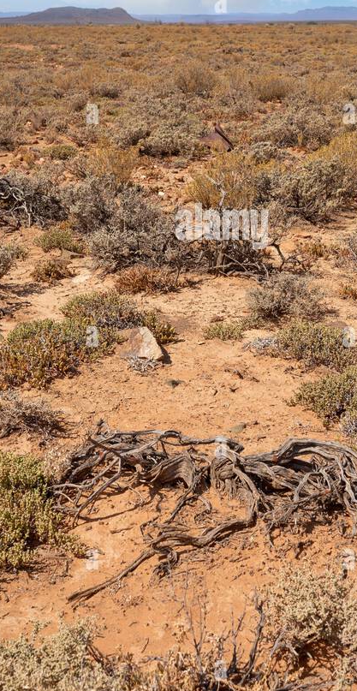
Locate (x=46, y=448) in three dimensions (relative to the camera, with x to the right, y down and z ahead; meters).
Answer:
(-0.99, 0.75, 4.59)

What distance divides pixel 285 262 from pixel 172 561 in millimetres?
4837

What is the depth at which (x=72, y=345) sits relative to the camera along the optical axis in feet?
19.0

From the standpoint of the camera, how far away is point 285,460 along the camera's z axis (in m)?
4.05

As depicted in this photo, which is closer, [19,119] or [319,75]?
[19,119]

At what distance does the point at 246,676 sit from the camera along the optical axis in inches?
111

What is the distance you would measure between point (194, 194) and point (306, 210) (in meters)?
1.82

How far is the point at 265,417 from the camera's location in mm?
4793

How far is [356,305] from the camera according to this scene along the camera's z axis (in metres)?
6.62

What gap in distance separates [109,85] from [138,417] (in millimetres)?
16414

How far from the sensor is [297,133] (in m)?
12.8

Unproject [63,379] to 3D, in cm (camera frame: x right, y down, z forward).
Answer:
(-104, 29, 547)

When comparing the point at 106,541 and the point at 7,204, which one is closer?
the point at 106,541

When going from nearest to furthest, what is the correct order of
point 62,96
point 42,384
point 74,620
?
point 74,620 < point 42,384 < point 62,96

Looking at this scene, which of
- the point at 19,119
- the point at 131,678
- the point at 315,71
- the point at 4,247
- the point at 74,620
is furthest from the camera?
the point at 315,71

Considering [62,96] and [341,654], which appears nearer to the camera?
[341,654]

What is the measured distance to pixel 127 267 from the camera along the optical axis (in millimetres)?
7606

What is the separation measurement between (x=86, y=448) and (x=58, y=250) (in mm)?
4602

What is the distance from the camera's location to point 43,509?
395cm

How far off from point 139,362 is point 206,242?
2690 millimetres

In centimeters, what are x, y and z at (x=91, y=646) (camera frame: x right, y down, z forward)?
(-40, 140, 299)

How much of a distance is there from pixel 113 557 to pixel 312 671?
4.33 ft

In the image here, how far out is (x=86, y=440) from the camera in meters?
4.30
